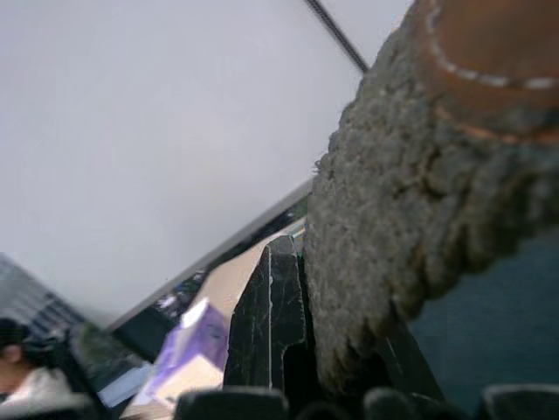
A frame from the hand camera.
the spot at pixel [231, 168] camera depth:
32.6 in
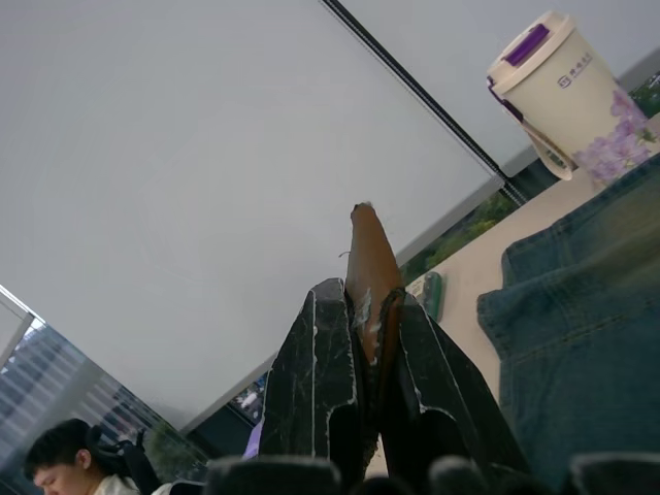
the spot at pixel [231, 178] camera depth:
35.2 in
